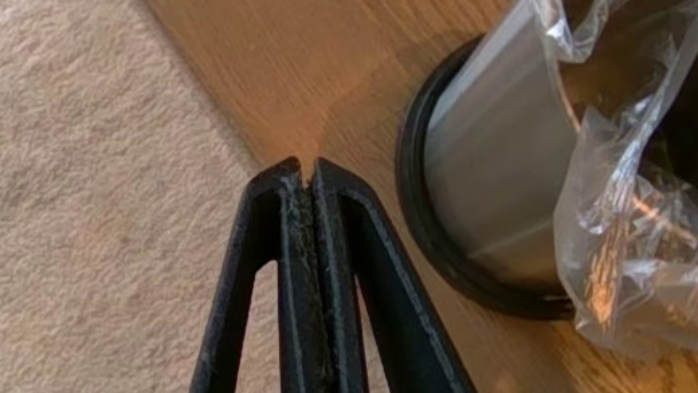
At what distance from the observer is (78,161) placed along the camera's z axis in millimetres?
669

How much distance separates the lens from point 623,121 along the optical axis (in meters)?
0.368

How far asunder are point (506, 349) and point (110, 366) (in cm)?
30.5

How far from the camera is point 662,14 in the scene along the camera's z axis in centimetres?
37.8

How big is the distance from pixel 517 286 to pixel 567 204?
1.059 feet

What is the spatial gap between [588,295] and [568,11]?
12.9cm

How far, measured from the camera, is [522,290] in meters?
0.677

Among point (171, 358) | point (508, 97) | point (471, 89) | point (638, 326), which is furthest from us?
point (171, 358)

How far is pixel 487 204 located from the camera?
565 mm

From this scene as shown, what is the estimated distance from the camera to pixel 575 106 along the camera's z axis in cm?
39.5

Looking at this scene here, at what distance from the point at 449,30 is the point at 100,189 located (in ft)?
1.017

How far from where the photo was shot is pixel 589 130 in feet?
1.186

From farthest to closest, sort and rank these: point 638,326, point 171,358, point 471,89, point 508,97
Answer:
point 171,358, point 471,89, point 508,97, point 638,326

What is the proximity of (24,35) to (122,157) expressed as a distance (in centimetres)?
13.0

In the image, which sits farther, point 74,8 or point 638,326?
point 74,8

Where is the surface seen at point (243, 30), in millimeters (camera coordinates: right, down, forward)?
(-87, -134, 710)

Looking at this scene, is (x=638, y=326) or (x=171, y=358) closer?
(x=638, y=326)

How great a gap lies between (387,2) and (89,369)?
379 millimetres

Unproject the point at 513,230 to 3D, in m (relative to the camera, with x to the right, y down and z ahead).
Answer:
(0.099, 0.022, 0.554)

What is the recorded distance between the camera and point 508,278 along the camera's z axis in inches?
25.98

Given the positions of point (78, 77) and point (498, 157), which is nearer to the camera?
point (498, 157)

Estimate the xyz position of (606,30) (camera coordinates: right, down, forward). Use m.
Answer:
(0.106, -0.069, 0.384)

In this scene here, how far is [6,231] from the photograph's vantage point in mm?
652
